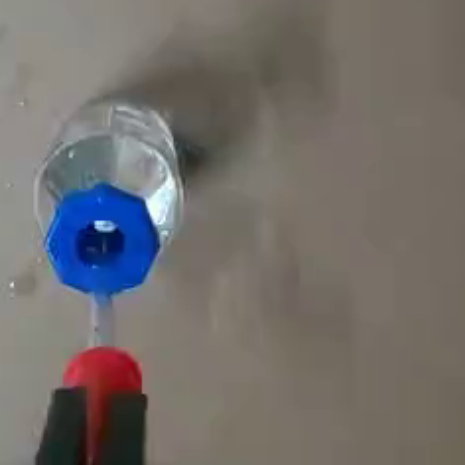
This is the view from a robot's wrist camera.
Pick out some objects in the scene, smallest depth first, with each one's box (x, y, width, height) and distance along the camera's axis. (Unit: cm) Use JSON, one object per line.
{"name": "blue plastic cap", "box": [45, 183, 115, 113], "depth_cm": 24.6}
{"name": "clear plastic bottle", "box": [35, 99, 148, 149], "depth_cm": 28.3}

